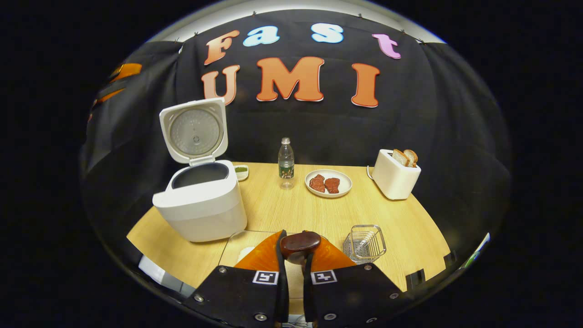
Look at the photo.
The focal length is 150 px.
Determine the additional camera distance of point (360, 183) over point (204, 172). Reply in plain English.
I'd say 13.6 cm.
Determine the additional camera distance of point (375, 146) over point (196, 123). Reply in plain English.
I'd say 39.1 cm.
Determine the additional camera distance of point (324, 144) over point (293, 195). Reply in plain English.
I'd say 25.3 cm.
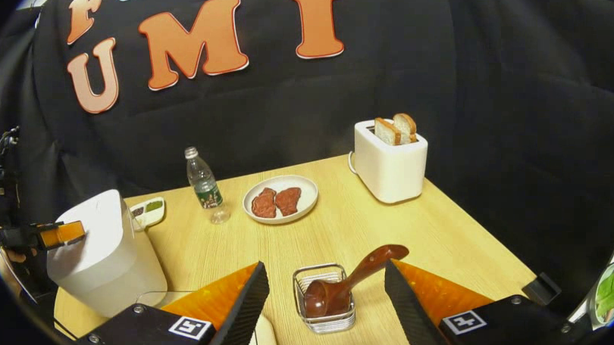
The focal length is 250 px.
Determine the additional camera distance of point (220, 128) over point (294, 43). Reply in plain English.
I'd say 10.5 cm.
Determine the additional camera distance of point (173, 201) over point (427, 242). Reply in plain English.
I'd say 30.7 cm.
